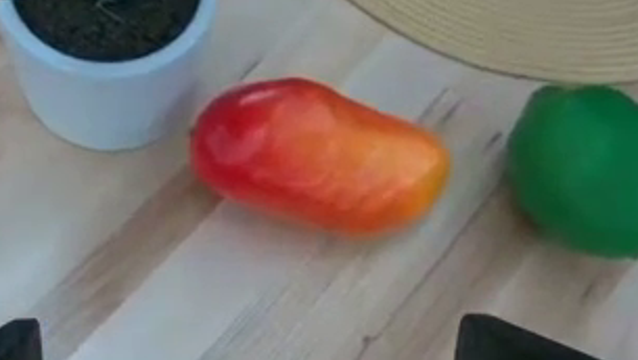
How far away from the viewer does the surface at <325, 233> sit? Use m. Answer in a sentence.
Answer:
The distance from the camera to the surface at <325, 233> is 0.345 meters.
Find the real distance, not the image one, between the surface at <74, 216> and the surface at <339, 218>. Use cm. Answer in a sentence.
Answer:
The actual distance between the surface at <74, 216> and the surface at <339, 218> is close to 12.6 centimeters.
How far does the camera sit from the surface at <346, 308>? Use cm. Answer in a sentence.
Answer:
Relative to the camera, the surface at <346, 308> sits at a depth of 33.3 centimeters.
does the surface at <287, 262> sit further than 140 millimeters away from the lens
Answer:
Yes
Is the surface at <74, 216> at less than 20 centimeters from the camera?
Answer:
No
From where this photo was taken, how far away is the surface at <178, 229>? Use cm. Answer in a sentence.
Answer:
The surface at <178, 229> lies at roughly 32.5 centimeters from the camera.
